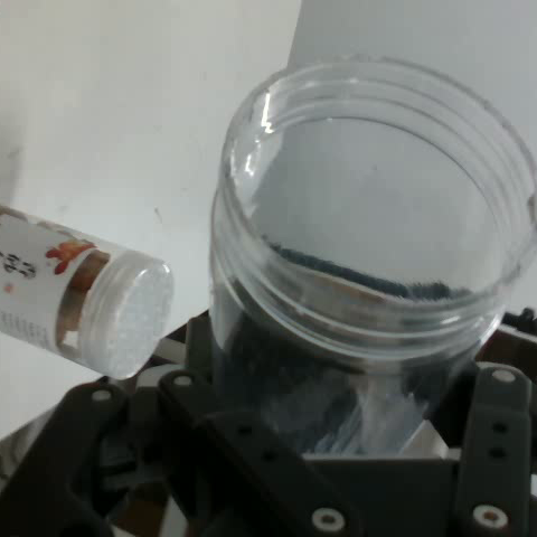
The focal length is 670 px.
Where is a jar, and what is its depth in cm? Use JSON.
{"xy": [88, 299], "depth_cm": 31.9}
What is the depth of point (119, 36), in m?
0.458
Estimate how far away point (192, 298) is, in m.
0.736
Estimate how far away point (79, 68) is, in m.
0.430
